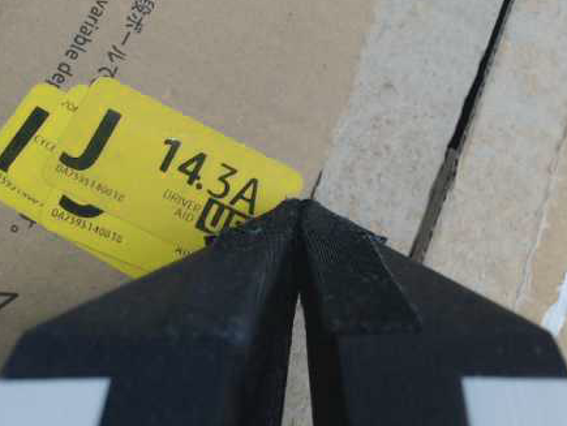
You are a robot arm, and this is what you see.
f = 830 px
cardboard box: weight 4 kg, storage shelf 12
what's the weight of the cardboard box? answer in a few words 4 kg
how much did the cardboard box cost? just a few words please can't tell from the photo
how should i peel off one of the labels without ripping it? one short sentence lift a corner gently and peel it back slowly at a low angle.
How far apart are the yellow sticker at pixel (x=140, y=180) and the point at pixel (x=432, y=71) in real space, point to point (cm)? ~7.8 cm
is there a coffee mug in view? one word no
